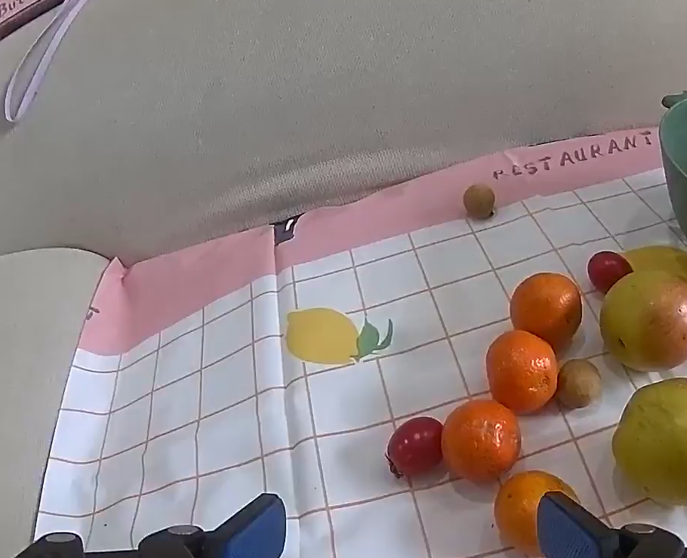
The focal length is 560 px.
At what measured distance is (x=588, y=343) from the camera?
0.33 m

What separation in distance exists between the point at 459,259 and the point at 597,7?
12.65 inches

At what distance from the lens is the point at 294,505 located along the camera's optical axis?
0.31 m

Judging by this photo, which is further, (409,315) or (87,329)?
(87,329)

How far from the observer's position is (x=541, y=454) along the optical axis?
11.38 inches

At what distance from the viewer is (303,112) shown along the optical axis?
0.53 meters

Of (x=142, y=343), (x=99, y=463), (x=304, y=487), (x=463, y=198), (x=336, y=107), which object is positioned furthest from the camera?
(x=336, y=107)

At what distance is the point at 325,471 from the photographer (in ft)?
1.03

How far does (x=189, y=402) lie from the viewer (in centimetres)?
40.0

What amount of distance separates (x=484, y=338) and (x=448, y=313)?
0.115ft

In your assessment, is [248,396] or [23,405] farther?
[23,405]

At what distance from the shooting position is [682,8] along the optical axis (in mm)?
479

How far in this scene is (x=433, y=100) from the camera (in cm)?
52.3

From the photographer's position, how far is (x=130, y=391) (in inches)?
17.52

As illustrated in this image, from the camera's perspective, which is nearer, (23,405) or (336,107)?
(23,405)

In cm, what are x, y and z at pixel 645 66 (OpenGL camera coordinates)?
(30.4, 23.7, -50.4)

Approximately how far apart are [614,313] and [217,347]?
0.29 m

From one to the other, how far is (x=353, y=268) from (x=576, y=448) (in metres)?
0.22

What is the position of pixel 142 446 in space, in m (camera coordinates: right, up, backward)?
(-0.151, -0.118, -0.386)

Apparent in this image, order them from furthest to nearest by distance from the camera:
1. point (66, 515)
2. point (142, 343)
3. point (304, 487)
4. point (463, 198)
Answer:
point (142, 343), point (463, 198), point (66, 515), point (304, 487)

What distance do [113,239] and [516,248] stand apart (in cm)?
41.3

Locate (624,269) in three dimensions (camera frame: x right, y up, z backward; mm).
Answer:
(183, 11, -338)

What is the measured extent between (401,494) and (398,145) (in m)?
0.35
